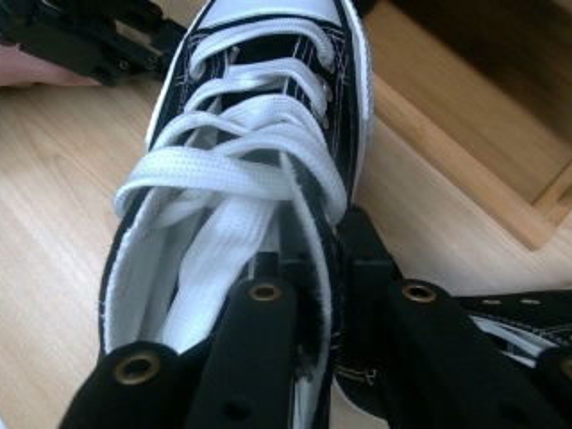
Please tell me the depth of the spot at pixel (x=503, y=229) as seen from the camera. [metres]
About 0.26 m.

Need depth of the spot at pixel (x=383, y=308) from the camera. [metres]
About 0.07 m.

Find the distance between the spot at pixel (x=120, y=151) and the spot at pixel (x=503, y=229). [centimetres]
About 27 cm.

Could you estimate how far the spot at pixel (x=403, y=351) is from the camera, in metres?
About 0.06 m.

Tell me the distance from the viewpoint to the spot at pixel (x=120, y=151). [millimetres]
About 276 mm.

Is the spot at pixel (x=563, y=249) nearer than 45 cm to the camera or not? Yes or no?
Yes.

